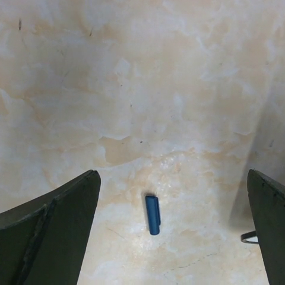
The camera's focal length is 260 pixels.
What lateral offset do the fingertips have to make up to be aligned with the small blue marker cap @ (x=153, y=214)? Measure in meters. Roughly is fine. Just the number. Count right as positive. -0.02
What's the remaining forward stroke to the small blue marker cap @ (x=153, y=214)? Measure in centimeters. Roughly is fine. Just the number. 3
